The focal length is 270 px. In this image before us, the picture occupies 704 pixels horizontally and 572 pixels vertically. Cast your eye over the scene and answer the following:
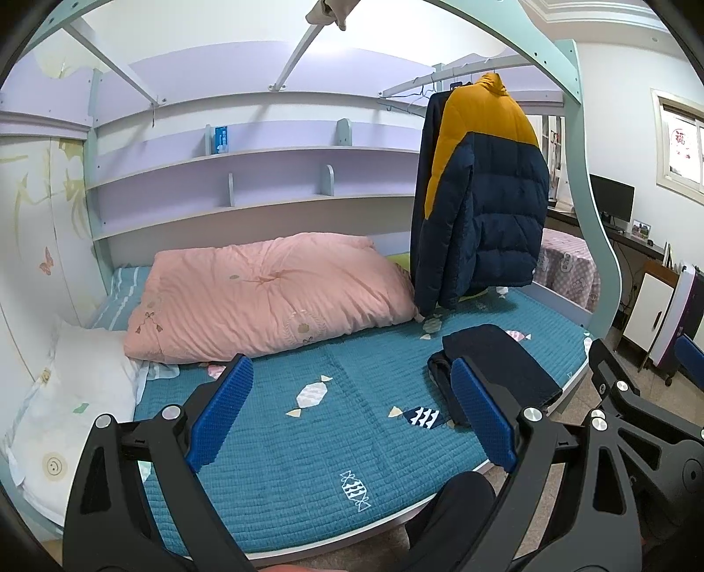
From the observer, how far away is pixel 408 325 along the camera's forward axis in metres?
0.97

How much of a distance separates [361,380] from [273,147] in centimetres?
109.4

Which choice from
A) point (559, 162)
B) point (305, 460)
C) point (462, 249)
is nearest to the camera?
point (305, 460)

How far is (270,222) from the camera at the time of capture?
1210 mm

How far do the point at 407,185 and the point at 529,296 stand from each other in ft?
3.00

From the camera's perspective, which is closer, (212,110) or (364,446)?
(364,446)

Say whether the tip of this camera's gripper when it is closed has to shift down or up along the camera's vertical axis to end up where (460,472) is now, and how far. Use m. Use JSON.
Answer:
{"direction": "down", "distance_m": 0.367}

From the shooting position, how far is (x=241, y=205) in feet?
3.50

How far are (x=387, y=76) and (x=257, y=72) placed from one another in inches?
27.99

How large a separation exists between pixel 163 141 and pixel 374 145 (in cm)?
109.0

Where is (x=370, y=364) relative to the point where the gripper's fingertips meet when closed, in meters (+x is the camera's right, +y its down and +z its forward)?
(0.058, 0.204, 0.656)

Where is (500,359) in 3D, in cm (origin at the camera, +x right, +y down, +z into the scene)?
(42.2, 21.2, 65.8)

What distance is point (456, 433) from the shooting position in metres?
0.55

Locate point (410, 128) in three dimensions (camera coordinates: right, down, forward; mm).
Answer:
(348, -926, 1376)

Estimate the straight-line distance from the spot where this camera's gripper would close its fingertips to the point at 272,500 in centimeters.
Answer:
50.2

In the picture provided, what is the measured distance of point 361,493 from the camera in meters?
0.42

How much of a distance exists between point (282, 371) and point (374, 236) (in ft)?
3.19

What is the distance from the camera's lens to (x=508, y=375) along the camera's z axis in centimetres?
60.9

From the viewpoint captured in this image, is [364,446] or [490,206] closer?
[364,446]

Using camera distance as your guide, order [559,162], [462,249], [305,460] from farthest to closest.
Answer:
[559,162]
[462,249]
[305,460]

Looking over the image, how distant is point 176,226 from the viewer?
1027 millimetres

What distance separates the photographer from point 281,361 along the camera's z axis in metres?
0.79

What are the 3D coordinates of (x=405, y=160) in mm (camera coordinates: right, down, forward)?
(300, -698, 1380)

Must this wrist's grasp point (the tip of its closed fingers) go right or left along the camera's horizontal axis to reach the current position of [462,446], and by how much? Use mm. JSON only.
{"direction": "right", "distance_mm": 261}

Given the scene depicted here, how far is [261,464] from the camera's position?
18.43 inches

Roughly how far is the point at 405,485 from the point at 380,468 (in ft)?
0.23

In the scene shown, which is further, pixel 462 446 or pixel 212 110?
pixel 212 110
